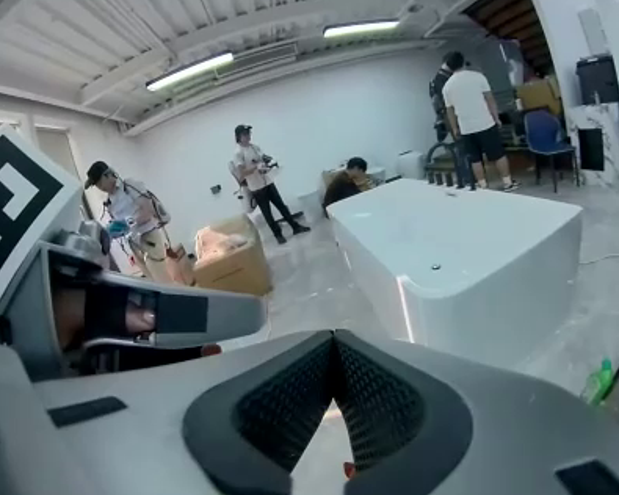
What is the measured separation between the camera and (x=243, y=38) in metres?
2.550

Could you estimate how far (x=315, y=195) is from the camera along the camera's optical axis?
391.3cm

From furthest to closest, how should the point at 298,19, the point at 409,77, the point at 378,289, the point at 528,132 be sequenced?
the point at 409,77, the point at 298,19, the point at 528,132, the point at 378,289

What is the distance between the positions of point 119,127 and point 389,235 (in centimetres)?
486.5

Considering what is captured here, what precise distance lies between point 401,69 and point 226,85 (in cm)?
349.8

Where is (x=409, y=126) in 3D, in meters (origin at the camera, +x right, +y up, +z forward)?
(2.043, 2.468, 4.157)

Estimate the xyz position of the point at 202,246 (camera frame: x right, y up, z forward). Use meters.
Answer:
(-1.108, -0.008, 2.382)

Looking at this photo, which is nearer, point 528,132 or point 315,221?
point 528,132

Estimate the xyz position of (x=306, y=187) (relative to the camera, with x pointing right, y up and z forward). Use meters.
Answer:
(-0.071, 1.155, 4.426)

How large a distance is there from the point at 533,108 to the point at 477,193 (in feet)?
8.406

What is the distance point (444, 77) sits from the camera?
221.1cm

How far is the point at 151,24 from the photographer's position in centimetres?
164.0

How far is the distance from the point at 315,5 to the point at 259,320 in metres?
3.607

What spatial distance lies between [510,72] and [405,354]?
457.2cm

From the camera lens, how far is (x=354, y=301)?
167.6 cm

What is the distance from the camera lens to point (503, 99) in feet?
8.443

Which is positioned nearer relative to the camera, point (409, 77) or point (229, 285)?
point (229, 285)

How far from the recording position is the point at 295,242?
3.400 m

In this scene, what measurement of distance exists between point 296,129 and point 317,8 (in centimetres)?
213.9

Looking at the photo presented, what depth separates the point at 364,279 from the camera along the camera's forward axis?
140.2 centimetres

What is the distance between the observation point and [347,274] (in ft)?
6.717

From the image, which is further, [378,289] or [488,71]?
[488,71]

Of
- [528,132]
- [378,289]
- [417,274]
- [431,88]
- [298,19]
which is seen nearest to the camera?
[417,274]
